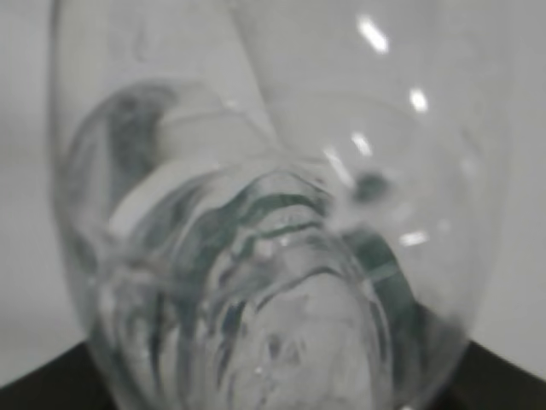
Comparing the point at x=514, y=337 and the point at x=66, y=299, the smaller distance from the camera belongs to the point at x=66, y=299.
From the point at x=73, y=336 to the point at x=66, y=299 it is 0.8 inches.
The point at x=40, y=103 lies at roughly 11.1 inches from the camera.
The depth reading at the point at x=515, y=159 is 14.6 inches.
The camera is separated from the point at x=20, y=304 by 8.2 inches.
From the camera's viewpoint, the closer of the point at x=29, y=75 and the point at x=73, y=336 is the point at x=73, y=336.
